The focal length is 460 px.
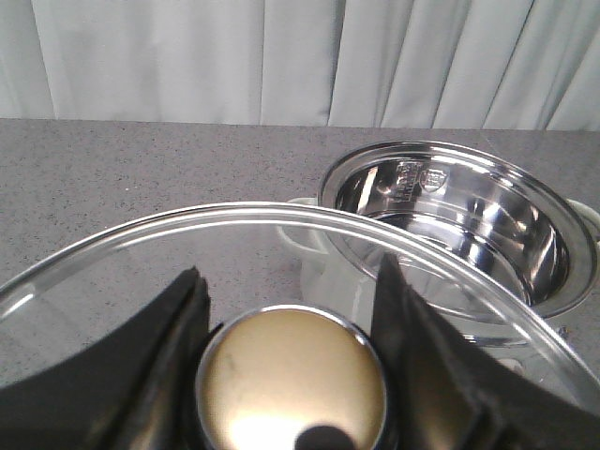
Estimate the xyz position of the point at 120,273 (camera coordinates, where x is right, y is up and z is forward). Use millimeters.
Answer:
(-183, -70, 469)

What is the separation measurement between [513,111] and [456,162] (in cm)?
42.1

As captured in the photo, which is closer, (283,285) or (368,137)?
(283,285)

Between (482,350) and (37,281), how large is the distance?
0.465 feet

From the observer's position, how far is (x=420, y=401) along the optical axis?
89 millimetres

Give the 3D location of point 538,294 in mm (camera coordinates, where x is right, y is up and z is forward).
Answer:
(197, -75, 385)

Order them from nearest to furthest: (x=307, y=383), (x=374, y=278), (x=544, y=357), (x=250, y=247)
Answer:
(x=307, y=383)
(x=544, y=357)
(x=374, y=278)
(x=250, y=247)

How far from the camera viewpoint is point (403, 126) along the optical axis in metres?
0.812

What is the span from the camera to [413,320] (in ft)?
0.326

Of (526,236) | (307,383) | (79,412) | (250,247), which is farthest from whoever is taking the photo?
(250,247)

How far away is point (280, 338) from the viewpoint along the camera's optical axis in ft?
0.335

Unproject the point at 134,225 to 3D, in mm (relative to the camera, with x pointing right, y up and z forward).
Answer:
(-65, -8, 180)

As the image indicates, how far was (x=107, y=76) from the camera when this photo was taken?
0.690 metres

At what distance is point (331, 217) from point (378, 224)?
20 mm

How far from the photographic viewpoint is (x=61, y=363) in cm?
7.5

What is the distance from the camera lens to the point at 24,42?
0.640 metres

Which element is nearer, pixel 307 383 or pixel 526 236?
pixel 307 383

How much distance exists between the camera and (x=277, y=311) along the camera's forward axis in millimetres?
107

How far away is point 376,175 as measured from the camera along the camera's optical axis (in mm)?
471

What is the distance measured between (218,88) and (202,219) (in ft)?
1.879

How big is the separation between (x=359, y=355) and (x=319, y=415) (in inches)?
0.64

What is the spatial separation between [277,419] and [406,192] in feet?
1.396

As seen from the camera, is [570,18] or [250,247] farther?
[570,18]
